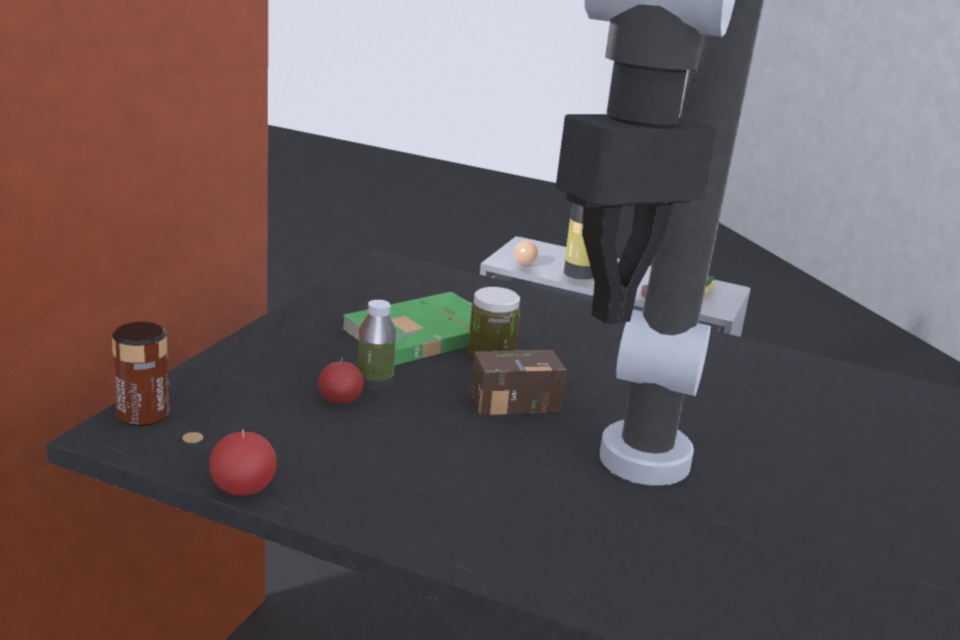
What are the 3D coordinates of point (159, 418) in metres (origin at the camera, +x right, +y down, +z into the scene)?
(-0.415, 0.128, 1.368)

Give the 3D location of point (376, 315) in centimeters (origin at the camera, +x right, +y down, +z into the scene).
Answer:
(-14.4, -0.6, 147.4)

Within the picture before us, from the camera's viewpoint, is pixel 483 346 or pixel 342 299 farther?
pixel 342 299

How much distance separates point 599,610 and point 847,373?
2.574 ft

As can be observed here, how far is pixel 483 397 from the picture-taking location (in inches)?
57.30

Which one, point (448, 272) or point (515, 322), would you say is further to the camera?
point (448, 272)

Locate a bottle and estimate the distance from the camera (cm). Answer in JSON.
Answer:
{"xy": [377, 347], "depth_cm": 148.1}

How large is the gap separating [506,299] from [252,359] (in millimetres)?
387

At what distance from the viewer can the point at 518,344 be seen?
1690 millimetres

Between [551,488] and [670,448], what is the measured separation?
16.6 cm

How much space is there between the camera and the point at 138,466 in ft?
4.19

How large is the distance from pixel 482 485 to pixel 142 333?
1.539 ft

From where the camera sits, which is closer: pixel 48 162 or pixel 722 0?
pixel 722 0

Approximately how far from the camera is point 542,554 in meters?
1.19

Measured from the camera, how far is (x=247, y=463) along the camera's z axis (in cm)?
120.4

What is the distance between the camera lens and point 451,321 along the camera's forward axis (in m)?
1.69

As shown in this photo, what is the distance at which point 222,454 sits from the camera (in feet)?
3.96

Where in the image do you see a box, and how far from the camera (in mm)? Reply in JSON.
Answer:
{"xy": [517, 382], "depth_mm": 1458}

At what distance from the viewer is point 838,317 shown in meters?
4.46
